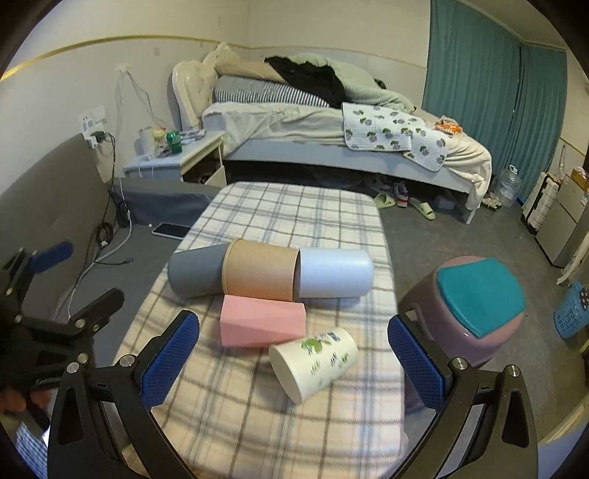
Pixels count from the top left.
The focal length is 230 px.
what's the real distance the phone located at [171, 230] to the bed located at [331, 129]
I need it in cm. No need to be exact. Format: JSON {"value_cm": 100}
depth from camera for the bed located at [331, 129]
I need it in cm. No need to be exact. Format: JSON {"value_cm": 117}
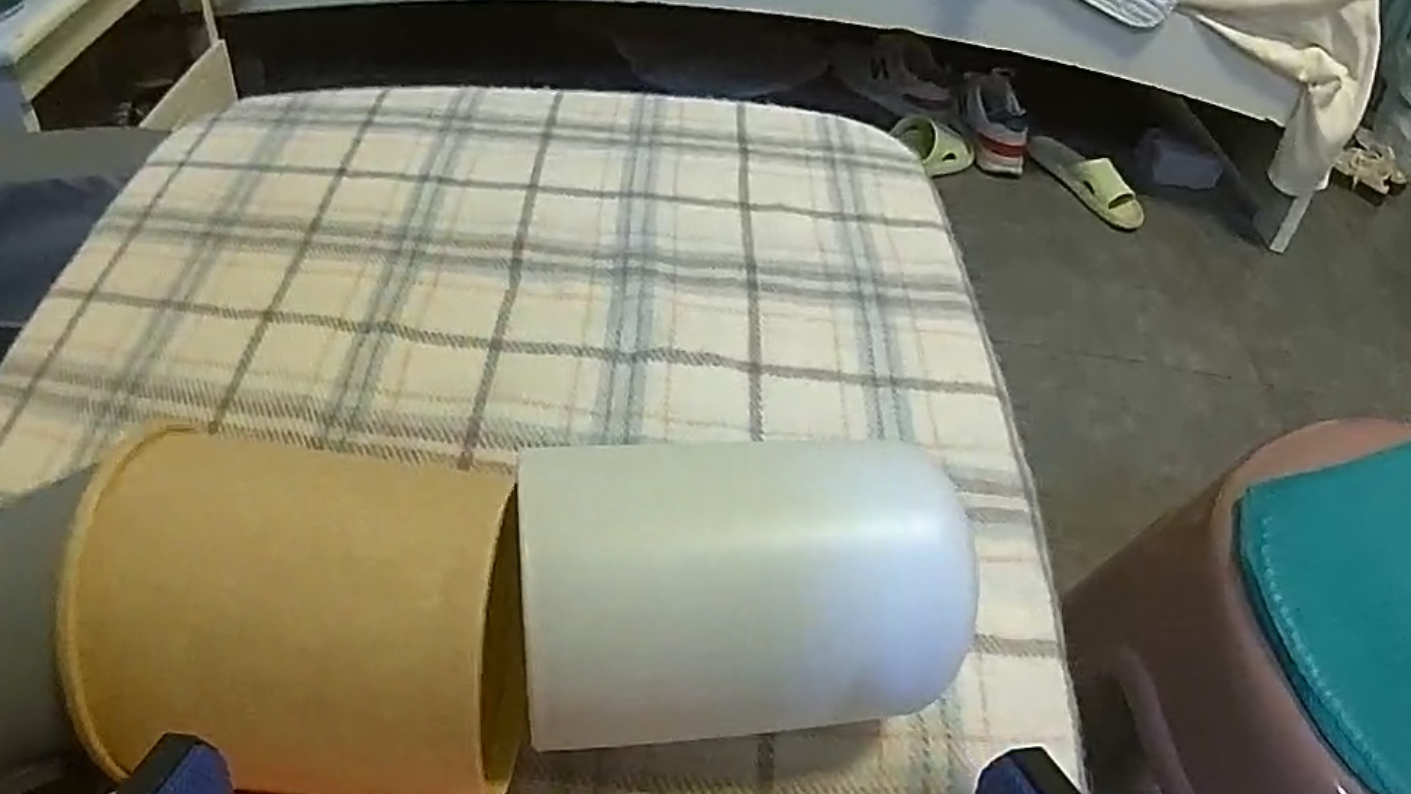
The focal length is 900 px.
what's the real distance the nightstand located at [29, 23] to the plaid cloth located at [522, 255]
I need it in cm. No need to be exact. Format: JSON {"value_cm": 70}
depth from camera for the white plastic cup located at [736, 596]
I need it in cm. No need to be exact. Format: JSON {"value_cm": 18}
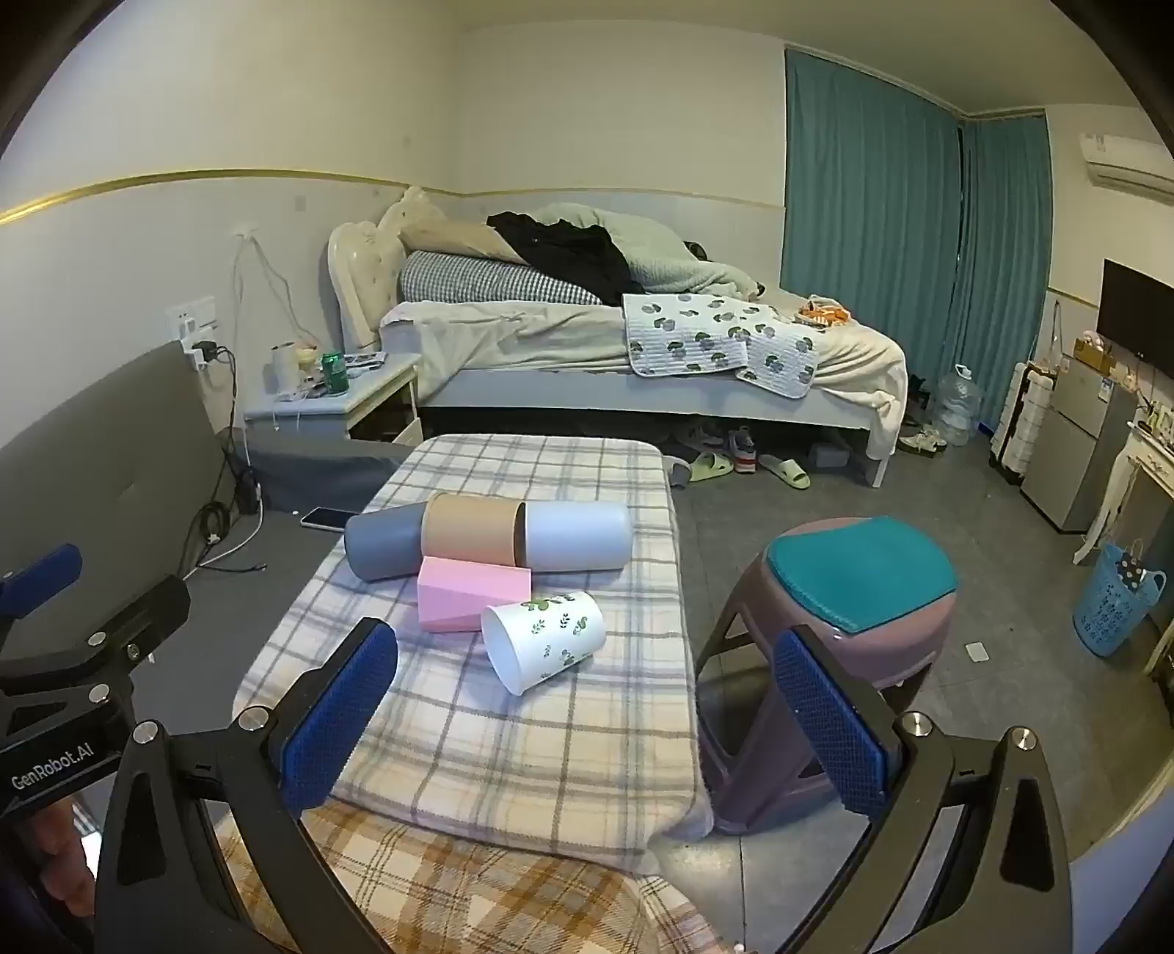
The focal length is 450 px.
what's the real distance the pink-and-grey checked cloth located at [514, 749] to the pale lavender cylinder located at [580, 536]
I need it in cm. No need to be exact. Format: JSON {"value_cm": 20}
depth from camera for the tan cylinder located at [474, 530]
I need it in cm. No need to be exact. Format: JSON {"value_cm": 40}
